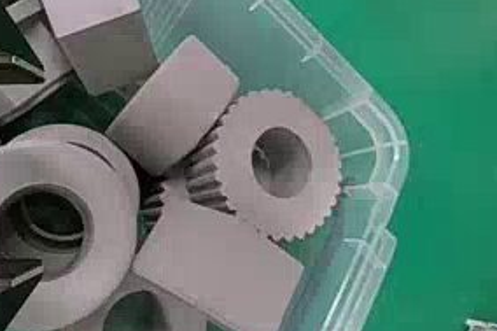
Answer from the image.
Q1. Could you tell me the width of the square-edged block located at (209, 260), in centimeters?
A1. 4.9 cm

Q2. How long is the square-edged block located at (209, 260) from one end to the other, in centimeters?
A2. 8.4 cm

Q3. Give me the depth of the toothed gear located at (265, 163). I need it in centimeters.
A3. 31.2 cm

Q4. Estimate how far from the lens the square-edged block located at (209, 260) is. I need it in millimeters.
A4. 191 mm

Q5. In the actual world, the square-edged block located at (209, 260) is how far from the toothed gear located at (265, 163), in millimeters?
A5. 139 mm

